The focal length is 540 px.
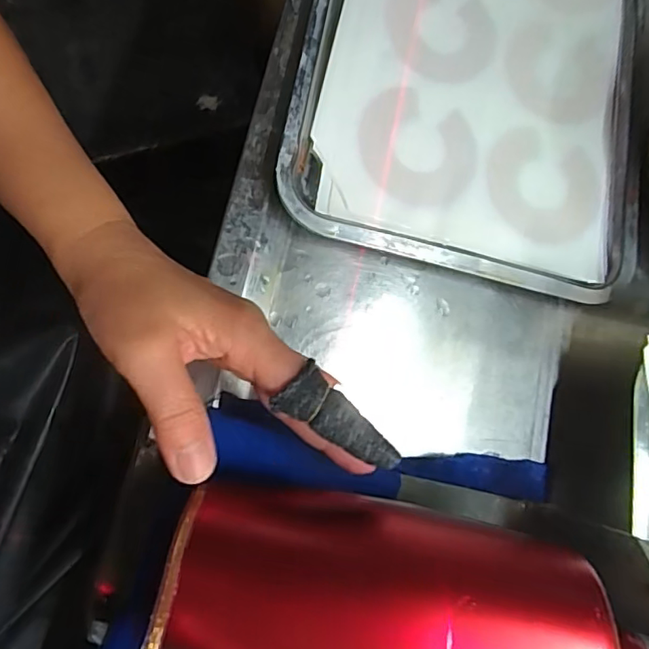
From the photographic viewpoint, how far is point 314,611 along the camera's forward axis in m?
0.23

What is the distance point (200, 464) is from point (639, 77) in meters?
0.44

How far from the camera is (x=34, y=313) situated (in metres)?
0.29

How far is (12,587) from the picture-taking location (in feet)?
1.02

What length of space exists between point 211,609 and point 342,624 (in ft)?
0.17

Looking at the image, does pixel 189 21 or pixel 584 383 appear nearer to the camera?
pixel 584 383

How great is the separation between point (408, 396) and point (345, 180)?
145 mm

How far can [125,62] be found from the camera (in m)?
0.67

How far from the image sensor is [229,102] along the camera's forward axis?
2.323 ft

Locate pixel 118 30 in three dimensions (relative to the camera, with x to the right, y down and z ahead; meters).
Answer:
(-0.274, -0.393, 0.663)

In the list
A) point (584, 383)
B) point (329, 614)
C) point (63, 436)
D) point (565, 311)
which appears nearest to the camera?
point (329, 614)

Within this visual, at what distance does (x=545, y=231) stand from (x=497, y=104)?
0.10 meters

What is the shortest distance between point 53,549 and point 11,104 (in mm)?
258

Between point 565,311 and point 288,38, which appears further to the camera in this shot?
point 565,311

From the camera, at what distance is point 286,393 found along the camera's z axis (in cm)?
23.2

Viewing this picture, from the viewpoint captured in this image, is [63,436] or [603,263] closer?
[63,436]

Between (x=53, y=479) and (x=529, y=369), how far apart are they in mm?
318

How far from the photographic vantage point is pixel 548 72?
15.96 inches

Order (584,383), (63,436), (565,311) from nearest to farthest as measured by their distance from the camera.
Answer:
(63,436) → (565,311) → (584,383)

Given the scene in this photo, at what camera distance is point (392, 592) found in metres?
0.23

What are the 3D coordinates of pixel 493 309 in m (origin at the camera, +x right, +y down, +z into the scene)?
(0.114, -0.012, 0.373)

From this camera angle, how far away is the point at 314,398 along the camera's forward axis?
9.20 inches

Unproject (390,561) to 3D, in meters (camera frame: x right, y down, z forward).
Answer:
(0.026, 0.096, 0.237)
